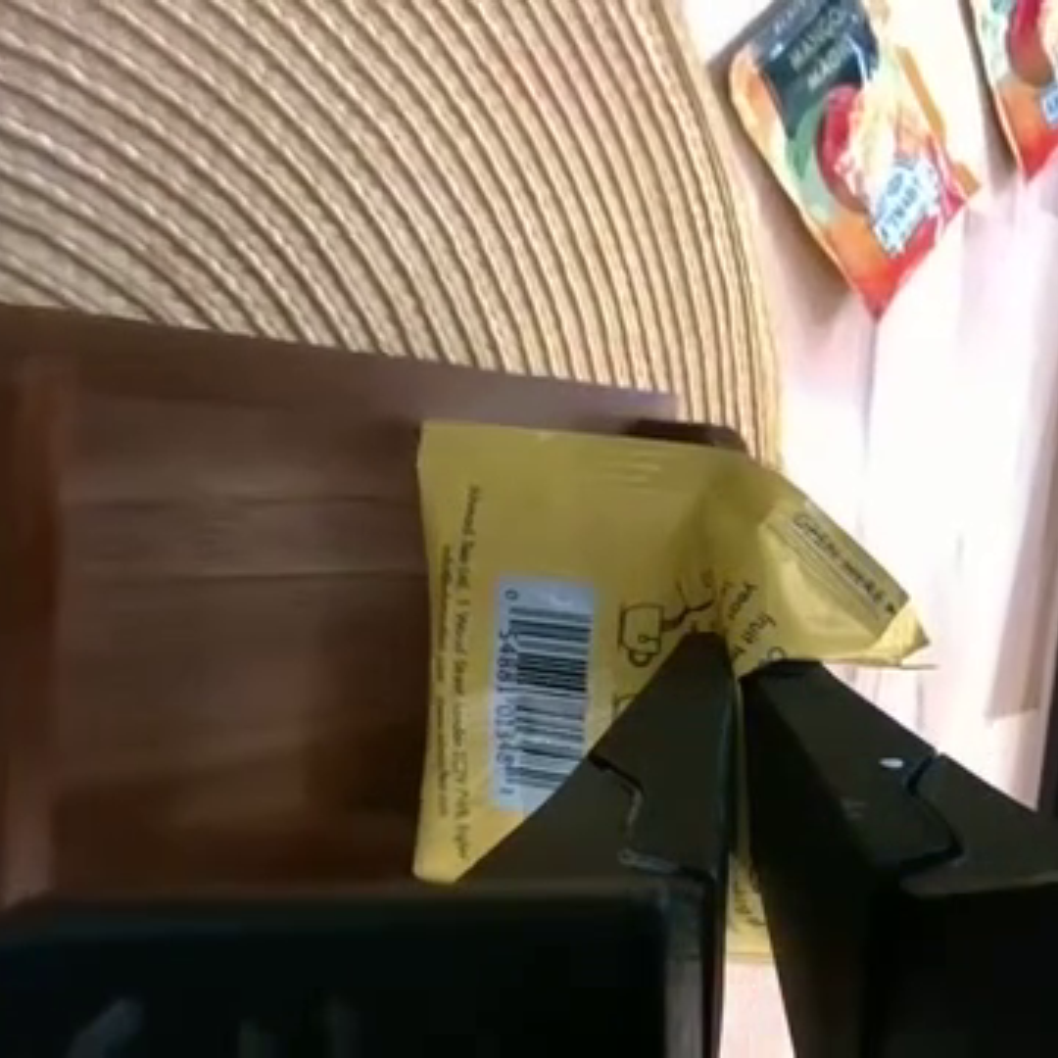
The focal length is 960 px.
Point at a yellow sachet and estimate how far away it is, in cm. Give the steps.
Position in the image: (615, 542)
Edges: (432, 652), (908, 655)
Span in the image = sqrt((908 - 432)^2 + (655 - 652)^2) = 476 px
True span: about 6.1 cm
Distance = focal length * true span / span in the image = 960 * 6.1 / 476 = 12.3 cm
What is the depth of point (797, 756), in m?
0.08
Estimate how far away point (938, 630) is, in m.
0.30
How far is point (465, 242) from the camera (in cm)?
17.4
